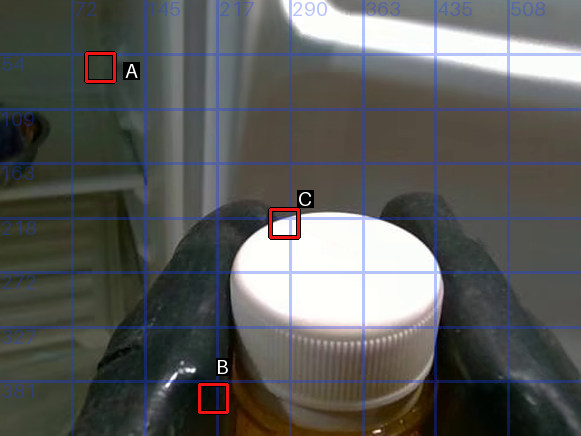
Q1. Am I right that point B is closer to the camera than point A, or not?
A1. yes

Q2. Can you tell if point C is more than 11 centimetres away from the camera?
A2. no

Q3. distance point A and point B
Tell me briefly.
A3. I get 58.0 centimetres.

